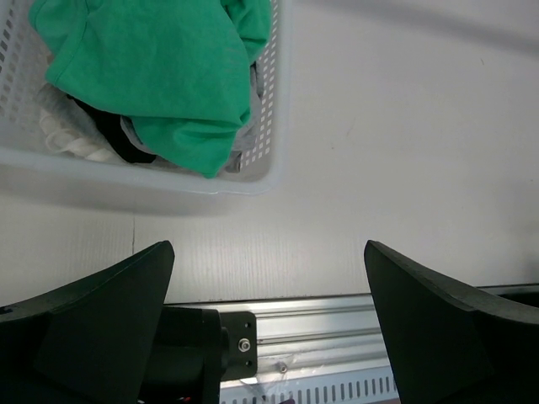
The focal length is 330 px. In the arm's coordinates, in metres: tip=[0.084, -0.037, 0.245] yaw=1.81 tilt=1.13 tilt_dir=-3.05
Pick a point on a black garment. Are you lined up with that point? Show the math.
Black garment: at (107, 122)
Spot straight below the gripper: (205, 266)
Gap right in the image ≈ -0.107 m
Gap up in the image ≈ 0.131 m
Image right, in the arm's axes = (cos(yaw), sin(yaw)) = (cos(1.81), sin(1.81)) = (-0.237, 0.972)
Image up, in the arm's axes = (-sin(yaw), cos(yaw)) = (-0.972, -0.237)
Move = gap right * image right + gap up * image up = -0.107 * (-0.237, 0.972) + 0.131 * (-0.972, -0.237) = (-0.102, -0.135) m
New position = tip + move = (0.084, -0.037) + (-0.102, -0.135) = (-0.018, -0.172) m
Distance to move = sqrt((-0.102)^2 + (-0.135)^2) = 0.169 m
Lined up (within 0.02 m)? 0.169 >= 0.02, so no
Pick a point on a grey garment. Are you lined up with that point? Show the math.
Grey garment: at (246, 136)
Spot straight below the gripper: (205, 266)
Gap right in the image ≈ 0.025 m
Gap up in the image ≈ 0.126 m
Image right, in the arm's axes = (cos(yaw), sin(yaw)) = (cos(1.81), sin(1.81)) = (-0.237, 0.972)
Image up, in the arm's axes = (-sin(yaw), cos(yaw)) = (-0.972, -0.237)
Move = gap right * image right + gap up * image up = 0.025 * (-0.237, 0.972) + 0.126 * (-0.972, -0.237) = (-0.128, -0.006) m
New position = tip + move = (0.084, -0.037) + (-0.128, -0.006) = (-0.044, -0.043) m
Distance to move = sqrt((-0.128)^2 + (-0.006)^2) = 0.128 m
Lined up (within 0.02 m)? 0.128 >= 0.02, so no
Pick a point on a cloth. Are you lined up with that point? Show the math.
Cloth: at (128, 55)
Spot straight below the gripper: (205, 266)
Gap right in the image ≈ -0.081 m
Gap up in the image ≈ 0.145 m
Image right, in the arm's axes = (cos(yaw), sin(yaw)) = (cos(1.81), sin(1.81)) = (-0.237, 0.972)
Image up, in the arm's axes = (-sin(yaw), cos(yaw)) = (-0.972, -0.237)
Move = gap right * image right + gap up * image up = -0.081 * (-0.237, 0.972) + 0.145 * (-0.972, -0.237) = (-0.122, -0.113) m
New position = tip + move = (0.084, -0.037) + (-0.122, -0.113) = (-0.038, -0.150) m
Distance to move = sqrt((-0.122)^2 + (-0.113)^2) = 0.166 m
Lined up (within 0.02 m)? 0.166 >= 0.02, so no
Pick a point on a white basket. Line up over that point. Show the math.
White basket: at (23, 52)
Spot straight below the gripper: (205, 266)
Gap right in the image ≈ -0.180 m
Gap up in the image ≈ 0.184 m
Image right, in the arm's axes = (cos(yaw), sin(yaw)) = (cos(1.81), sin(1.81)) = (-0.237, 0.972)
Image up, in the arm's axes = (-sin(yaw), cos(yaw)) = (-0.972, -0.237)
Move = gap right * image right + gap up * image up = -0.180 * (-0.237, 0.972) + 0.184 * (-0.972, -0.237) = (-0.136, -0.219) m
New position = tip + move = (0.084, -0.037) + (-0.136, -0.219) = (-0.052, -0.256) m
Distance to move = sqrt((-0.136)^2 + (-0.219)^2) = 0.258 m
Lined up to begin with (within 0.02 m)? 0.258 >= 0.02, so no
